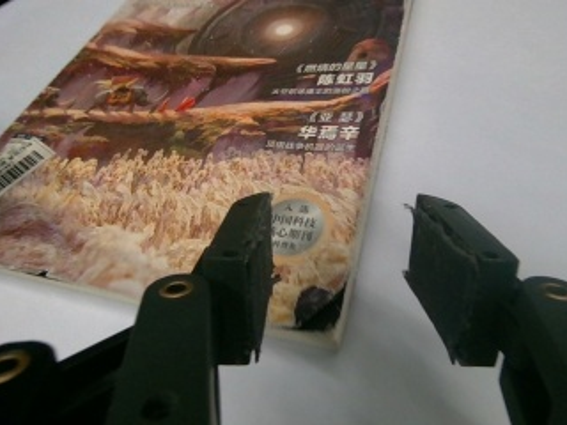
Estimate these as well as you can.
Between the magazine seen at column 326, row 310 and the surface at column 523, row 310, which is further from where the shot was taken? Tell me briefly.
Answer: Farther: the magazine seen at column 326, row 310
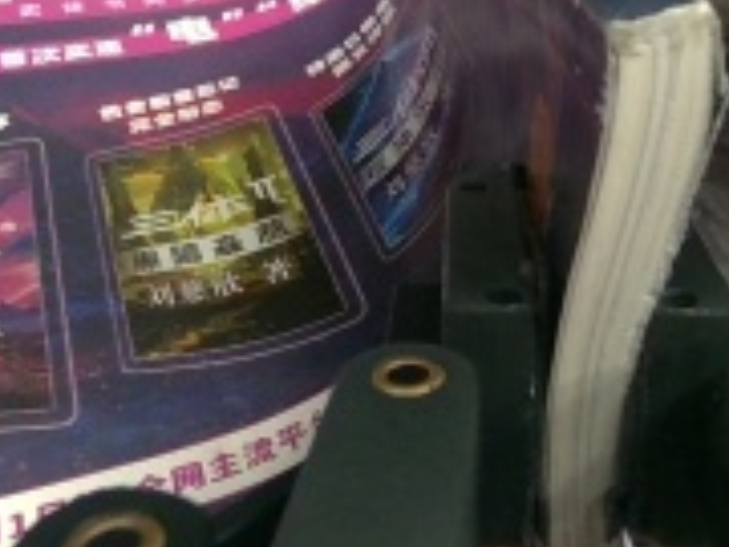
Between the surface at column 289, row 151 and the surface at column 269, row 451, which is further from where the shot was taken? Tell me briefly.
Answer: Farther: the surface at column 289, row 151
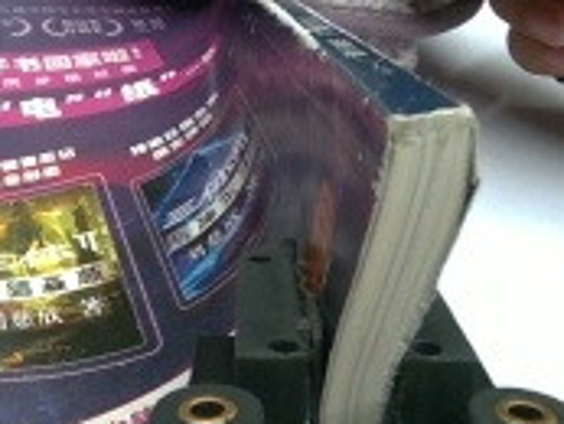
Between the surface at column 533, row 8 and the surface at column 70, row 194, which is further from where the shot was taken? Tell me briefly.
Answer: Farther: the surface at column 533, row 8
